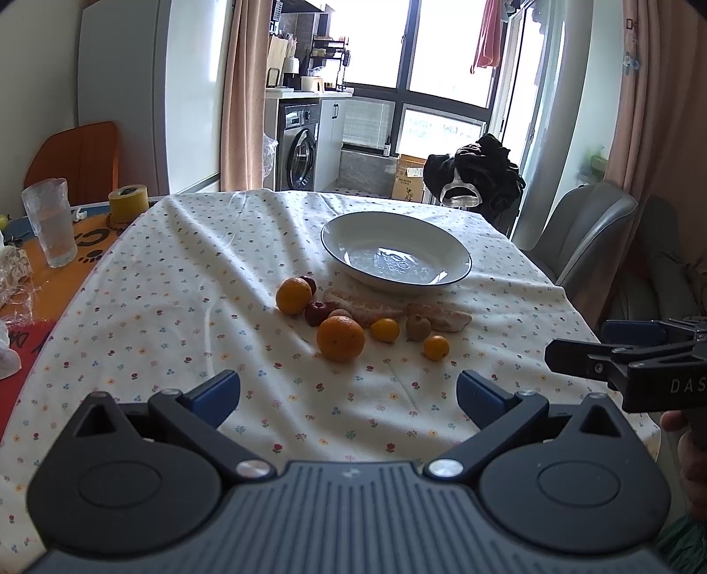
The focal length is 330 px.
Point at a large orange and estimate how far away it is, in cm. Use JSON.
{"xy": [340, 335], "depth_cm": 29.1}
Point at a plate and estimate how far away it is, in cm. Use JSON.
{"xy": [391, 252], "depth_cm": 48.0}
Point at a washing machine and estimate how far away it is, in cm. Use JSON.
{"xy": [298, 130], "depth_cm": 180.6}
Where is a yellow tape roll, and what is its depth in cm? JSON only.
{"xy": [128, 202], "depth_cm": 47.9}
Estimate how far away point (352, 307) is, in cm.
34.6
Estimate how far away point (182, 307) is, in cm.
33.2
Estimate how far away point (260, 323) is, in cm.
33.0
